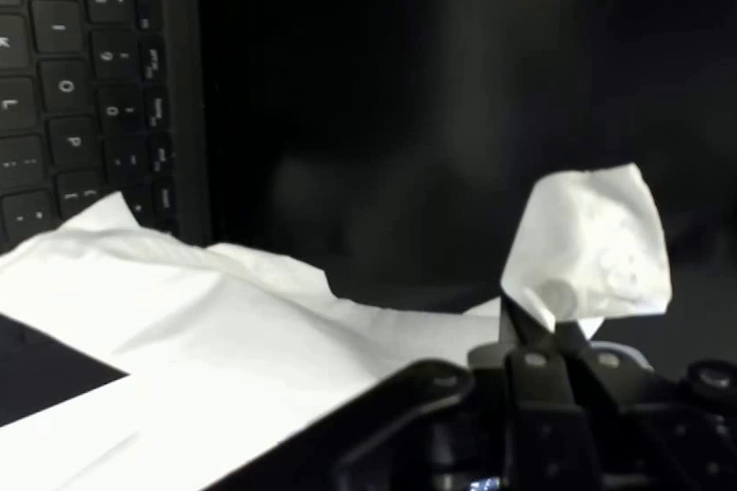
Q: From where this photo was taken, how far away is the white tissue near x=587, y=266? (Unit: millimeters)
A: Around 152 mm.
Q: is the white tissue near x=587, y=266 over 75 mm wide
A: No
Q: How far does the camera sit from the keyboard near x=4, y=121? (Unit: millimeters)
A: The depth is 208 mm.
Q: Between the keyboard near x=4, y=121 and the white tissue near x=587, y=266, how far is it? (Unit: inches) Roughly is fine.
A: approx 7 in
